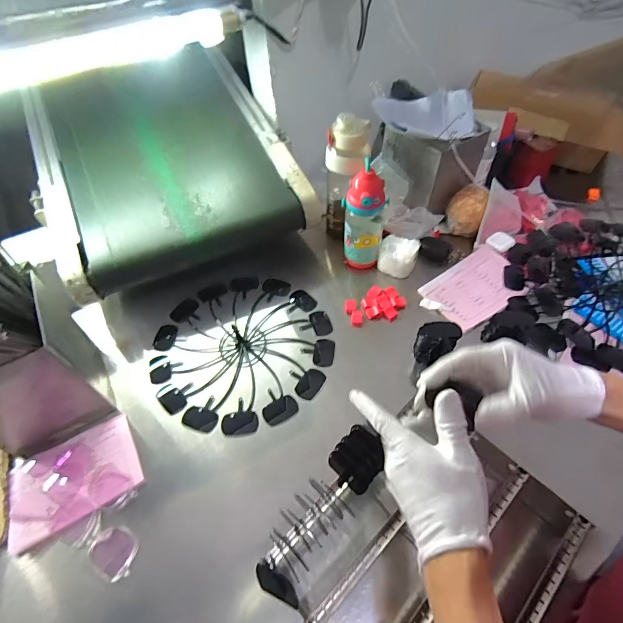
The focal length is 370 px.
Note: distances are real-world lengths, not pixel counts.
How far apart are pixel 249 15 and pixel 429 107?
39.1 centimetres

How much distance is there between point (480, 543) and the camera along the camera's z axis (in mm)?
287

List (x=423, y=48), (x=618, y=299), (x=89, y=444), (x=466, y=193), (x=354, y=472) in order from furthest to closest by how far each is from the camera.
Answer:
(x=423, y=48)
(x=466, y=193)
(x=618, y=299)
(x=89, y=444)
(x=354, y=472)

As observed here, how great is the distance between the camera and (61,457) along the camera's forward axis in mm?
565

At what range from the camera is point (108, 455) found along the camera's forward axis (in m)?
0.565

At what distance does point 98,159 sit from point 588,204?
3.612ft

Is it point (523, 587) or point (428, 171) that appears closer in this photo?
point (523, 587)

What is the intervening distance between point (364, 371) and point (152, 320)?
421 millimetres

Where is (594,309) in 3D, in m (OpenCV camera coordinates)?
(0.510, -0.003, 0.672)

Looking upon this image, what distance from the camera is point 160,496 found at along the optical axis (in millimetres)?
694

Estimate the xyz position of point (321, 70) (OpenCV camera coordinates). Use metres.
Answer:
(0.023, -0.539, 0.833)

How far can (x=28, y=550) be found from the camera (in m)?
0.495

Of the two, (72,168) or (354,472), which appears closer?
(354,472)

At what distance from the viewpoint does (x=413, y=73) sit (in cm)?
97.7

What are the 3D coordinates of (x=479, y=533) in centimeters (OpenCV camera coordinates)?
(13.1, 17.3, 29.1)

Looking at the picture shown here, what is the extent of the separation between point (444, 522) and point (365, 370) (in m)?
0.348

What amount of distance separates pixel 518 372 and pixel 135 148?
80.9cm

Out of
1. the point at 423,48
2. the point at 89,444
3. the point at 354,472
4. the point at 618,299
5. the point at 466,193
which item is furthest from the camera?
the point at 423,48

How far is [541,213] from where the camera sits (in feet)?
2.713

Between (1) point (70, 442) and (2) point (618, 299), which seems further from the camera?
(2) point (618, 299)

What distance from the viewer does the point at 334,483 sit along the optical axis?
47.5 cm

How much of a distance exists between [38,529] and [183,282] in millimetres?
472

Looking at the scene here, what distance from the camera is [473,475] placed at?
1.018ft
